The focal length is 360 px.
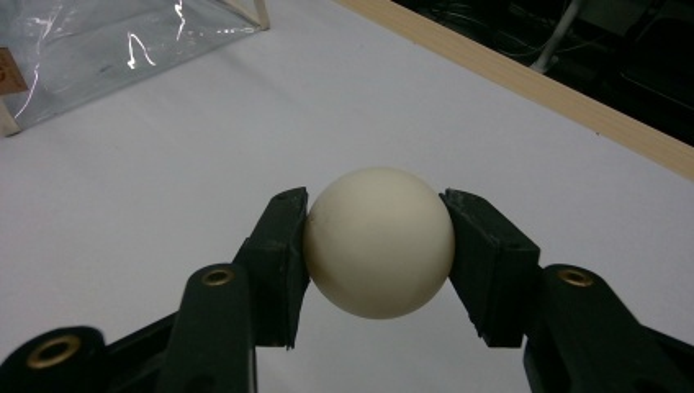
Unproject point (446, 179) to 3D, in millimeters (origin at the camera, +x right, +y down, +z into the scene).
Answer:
(76, -13, 271)

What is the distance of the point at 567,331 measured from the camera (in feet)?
0.183

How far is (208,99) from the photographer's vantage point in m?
0.305

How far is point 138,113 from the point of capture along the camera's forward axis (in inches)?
11.33

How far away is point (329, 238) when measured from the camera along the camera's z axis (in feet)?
0.274

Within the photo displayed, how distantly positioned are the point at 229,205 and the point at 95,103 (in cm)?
15.9

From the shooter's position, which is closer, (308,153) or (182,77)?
(308,153)

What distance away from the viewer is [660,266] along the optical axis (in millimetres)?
239

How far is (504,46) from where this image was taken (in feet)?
5.140

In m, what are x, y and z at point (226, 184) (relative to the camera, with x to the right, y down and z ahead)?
(-0.085, -0.008, 0.252)

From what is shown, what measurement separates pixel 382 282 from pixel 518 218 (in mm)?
209

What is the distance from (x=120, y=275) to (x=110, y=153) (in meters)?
0.104

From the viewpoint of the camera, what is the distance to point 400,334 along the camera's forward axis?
19.9 centimetres

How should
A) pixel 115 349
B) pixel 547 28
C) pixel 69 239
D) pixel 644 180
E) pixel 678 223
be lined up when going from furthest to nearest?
pixel 547 28 > pixel 644 180 > pixel 678 223 > pixel 69 239 > pixel 115 349

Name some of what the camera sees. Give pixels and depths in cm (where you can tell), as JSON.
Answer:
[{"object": "wooden edge strip", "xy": [524, 81], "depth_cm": 39.7}, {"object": "clear bag", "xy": [90, 49]}, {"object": "white counter", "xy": [164, 189], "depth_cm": 24.5}, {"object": "cream-white ball", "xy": [378, 243], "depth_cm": 8.0}]

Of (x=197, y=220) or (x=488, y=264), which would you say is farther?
(x=197, y=220)

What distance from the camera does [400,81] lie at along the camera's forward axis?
0.342m

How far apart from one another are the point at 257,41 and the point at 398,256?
34.8cm
